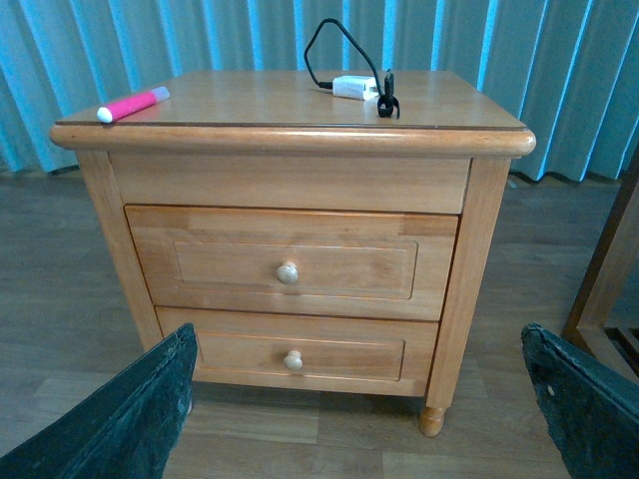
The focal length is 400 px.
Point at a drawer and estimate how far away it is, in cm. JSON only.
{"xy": [366, 264], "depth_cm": 45.3}
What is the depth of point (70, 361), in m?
0.77
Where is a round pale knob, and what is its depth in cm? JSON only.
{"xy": [294, 363], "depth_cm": 53.1}
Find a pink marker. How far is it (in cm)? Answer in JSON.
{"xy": [116, 110], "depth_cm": 40.7}
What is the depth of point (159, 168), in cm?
41.8
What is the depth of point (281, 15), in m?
1.28
